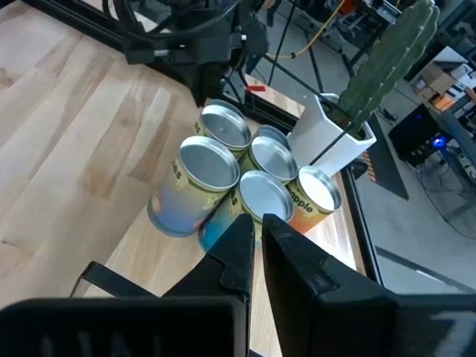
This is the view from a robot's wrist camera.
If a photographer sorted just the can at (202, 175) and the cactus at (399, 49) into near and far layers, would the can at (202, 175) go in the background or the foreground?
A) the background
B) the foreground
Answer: B
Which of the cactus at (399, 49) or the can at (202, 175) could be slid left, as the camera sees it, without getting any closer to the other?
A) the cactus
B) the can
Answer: B
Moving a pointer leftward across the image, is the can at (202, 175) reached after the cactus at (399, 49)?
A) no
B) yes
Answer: B
